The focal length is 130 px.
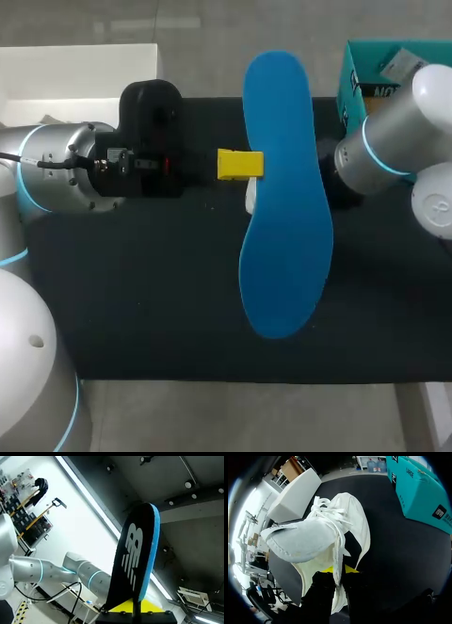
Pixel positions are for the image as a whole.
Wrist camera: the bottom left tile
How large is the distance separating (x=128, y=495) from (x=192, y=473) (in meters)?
1.882

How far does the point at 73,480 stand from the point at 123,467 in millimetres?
1384

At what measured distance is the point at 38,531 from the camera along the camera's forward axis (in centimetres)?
238.1

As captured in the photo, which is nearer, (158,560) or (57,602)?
(57,602)

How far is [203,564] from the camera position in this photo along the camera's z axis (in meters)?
2.641

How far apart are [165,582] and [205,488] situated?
307.8cm

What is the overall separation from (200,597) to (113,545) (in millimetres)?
2816

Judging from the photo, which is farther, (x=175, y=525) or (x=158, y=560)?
(x=158, y=560)

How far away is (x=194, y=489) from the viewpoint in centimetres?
174.0

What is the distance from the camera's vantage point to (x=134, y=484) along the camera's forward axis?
283.8 cm

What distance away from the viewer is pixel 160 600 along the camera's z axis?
4017 millimetres

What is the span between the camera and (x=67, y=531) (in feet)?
9.876

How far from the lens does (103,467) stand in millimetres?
3057

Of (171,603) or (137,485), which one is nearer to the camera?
(137,485)

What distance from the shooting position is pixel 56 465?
2942mm

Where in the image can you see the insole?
(133,550)

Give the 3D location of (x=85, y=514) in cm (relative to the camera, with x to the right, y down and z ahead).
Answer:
(-69.6, -65.2, 323.5)

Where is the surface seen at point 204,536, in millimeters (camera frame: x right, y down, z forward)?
(1927, -113, 2205)
